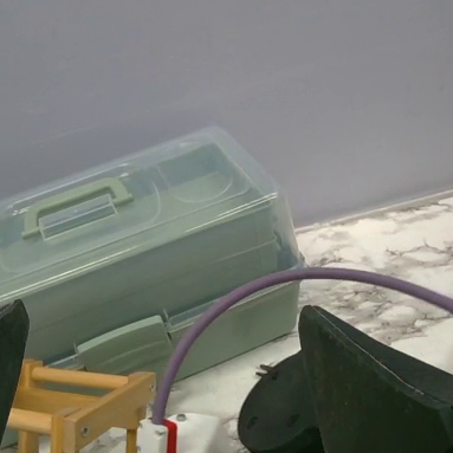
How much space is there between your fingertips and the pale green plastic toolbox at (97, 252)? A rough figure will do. 12 inches.
